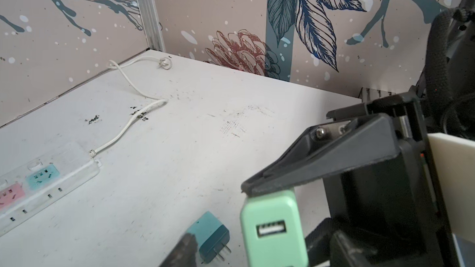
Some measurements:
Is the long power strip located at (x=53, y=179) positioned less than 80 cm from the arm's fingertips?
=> Yep
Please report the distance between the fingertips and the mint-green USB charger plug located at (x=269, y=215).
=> 12 mm
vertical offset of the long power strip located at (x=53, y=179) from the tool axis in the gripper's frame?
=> Down by 142 mm
